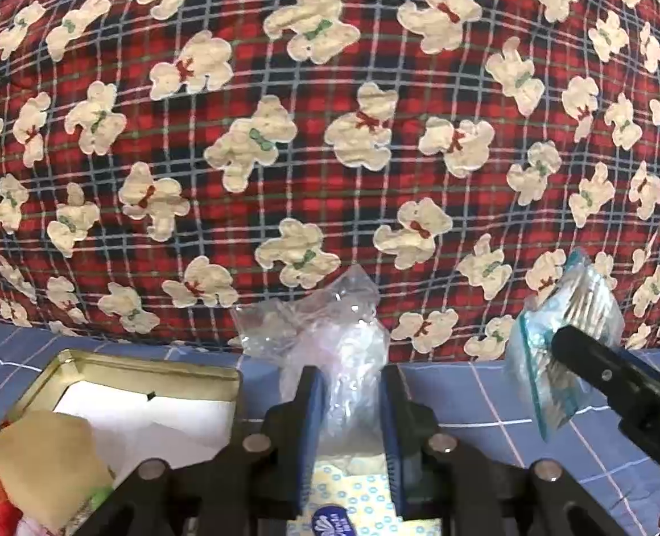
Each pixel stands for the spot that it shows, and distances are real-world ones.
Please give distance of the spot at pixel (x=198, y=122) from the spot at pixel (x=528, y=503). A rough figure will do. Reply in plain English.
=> Just about 12 in.
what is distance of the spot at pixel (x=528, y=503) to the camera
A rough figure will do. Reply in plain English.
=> Its depth is about 2 in.
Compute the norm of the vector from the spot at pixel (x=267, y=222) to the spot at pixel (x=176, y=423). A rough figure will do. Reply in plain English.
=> About 8 in apart.
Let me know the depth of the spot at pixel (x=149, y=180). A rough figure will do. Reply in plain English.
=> Roughly 11 in.
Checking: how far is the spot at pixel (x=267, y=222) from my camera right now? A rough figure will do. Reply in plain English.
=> Roughly 12 in from the viewpoint.
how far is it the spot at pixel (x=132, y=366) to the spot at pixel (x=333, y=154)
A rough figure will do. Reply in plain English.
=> About 10 in, straight-line.
